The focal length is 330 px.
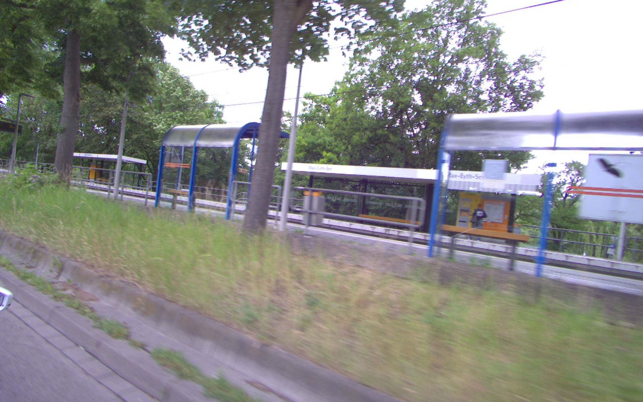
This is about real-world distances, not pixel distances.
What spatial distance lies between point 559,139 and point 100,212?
7.44m

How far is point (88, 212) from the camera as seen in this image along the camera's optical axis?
560cm

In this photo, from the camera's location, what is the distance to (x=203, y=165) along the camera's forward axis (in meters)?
34.1

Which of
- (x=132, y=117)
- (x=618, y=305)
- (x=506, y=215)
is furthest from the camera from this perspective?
(x=132, y=117)

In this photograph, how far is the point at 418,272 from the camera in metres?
5.10

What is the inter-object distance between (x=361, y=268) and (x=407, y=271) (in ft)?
2.42

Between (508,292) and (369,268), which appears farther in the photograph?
(369,268)

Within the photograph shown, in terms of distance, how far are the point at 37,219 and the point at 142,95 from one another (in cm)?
479

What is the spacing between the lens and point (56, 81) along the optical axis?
1073 centimetres

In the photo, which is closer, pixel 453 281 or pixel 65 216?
pixel 453 281

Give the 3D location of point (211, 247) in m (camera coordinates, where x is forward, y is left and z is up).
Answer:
(4.34, 1.46, -0.47)

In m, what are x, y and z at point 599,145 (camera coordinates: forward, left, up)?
(4.30, -3.60, 0.80)

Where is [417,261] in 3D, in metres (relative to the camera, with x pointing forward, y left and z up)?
(5.13, -1.46, -0.77)

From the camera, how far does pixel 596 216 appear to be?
4.36m

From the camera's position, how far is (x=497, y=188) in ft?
16.4

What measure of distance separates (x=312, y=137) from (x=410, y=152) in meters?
7.66

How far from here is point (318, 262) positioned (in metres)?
5.52

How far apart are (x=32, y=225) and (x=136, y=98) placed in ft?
15.6

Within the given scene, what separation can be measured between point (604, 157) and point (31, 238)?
8382 mm

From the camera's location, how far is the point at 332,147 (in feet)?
81.8

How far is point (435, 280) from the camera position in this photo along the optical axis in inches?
195

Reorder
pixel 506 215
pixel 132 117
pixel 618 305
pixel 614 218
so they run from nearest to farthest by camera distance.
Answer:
pixel 618 305
pixel 614 218
pixel 506 215
pixel 132 117
